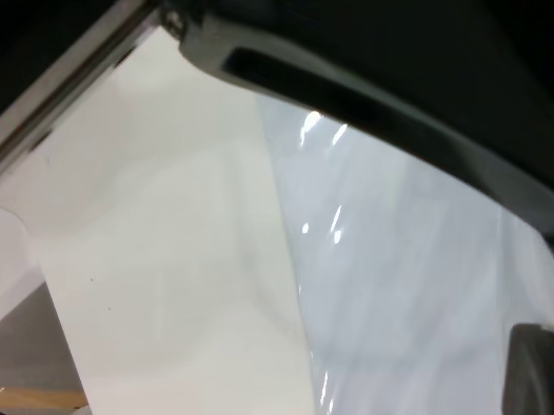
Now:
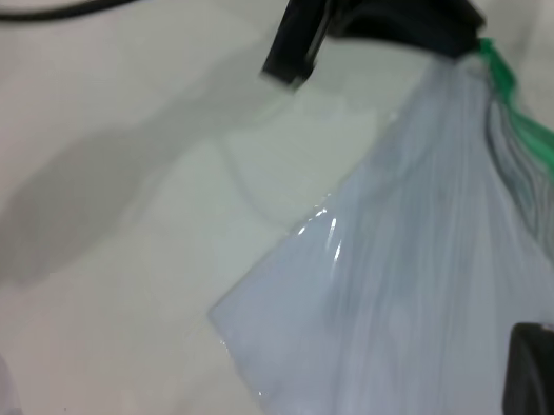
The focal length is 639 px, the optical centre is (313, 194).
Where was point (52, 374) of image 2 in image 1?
[75, 247]
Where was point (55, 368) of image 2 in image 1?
[79, 240]
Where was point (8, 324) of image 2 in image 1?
[27, 192]
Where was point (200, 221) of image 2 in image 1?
[238, 93]
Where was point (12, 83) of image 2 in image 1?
out of view
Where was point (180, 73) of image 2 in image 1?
out of view
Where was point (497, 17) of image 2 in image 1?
out of view
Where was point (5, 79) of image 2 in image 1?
out of view
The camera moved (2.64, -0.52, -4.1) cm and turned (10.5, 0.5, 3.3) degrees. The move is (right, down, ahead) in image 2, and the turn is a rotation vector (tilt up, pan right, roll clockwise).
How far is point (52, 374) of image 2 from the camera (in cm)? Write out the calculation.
Same point in image 1: (75, 247)
Lens distortion: small
With the camera's turn undone = (75, 247) rotated by (-10.5, -0.5, -3.3) degrees = (67, 383)
Shift in x = 67 − 52 = 15 px
Pixels from centre = 67 − 313 = -246 px
Depth = (focal length × move right − pixels from centre × move ahead) / shift = (639 × 2.64 − (-246) × (-4.1)) / 15 = (1686.96 − 1008.6) / 15 = 678.36 / 15 = 45.2 cm
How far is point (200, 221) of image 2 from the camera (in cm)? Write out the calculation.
Same point in image 1: (238, 93)
Lens distortion: small
With the camera's turn undone = (238, 93) rotated by (-10.5, -0.5, -3.3) degrees = (231, 215)
Shift in x = 231 − 200 = 31 px
Pixels from centre = 231 − 313 = -82 px
Depth = (focal length × move right − pixels from centre × move ahead) / shift = (639 × 2.64 − (-82) × (-4.1)) / 31 = (1686.96 − 336.2) / 31 = 1350.76 / 31 = 43.6 cm
